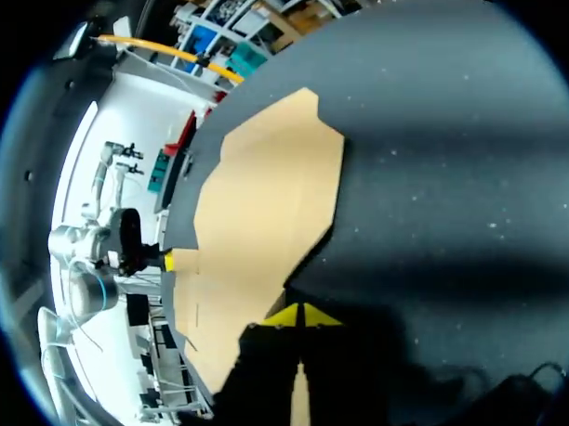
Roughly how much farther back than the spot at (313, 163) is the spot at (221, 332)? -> ~0.049m.
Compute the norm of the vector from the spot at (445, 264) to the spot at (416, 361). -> ~0.050m.
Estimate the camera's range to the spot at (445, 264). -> ~0.063m.
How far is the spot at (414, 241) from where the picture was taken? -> ~0.078m.
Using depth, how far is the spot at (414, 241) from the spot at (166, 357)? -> ~4.194m.
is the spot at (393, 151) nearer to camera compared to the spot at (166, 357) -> Yep.
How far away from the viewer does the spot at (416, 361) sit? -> ~0.056m.
